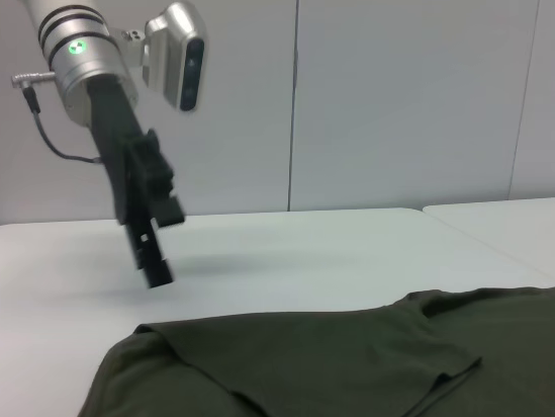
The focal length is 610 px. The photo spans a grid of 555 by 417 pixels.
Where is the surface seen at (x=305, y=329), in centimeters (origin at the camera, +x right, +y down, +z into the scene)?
(2.4, 10.1, 51.1)

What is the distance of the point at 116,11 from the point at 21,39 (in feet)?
0.382

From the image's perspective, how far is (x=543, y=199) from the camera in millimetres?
1032

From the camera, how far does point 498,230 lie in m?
0.847

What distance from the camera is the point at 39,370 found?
462mm

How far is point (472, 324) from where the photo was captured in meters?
0.539

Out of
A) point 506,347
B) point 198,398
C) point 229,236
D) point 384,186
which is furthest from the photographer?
point 384,186

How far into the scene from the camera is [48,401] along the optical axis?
1.395 ft

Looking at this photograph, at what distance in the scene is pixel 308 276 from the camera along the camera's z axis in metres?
0.657

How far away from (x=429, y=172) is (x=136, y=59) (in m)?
0.530

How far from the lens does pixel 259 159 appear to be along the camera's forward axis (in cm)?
87.8

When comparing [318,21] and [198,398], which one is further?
[318,21]

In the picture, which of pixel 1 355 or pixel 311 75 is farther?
pixel 311 75

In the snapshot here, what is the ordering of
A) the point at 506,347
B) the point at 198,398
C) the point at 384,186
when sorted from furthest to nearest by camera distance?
the point at 384,186, the point at 506,347, the point at 198,398

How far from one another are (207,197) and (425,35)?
1.293 feet

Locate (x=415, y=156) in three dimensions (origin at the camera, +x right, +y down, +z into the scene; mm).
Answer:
(216, -81, 952)

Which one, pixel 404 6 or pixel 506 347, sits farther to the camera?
pixel 404 6

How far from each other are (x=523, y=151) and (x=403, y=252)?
1.301 feet

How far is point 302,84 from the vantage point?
86.2cm

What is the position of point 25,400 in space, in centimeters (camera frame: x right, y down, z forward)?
(-17.1, 13.1, 42.6)

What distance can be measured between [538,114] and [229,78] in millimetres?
518

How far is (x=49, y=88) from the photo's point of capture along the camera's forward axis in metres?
0.777

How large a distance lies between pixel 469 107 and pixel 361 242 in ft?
1.088
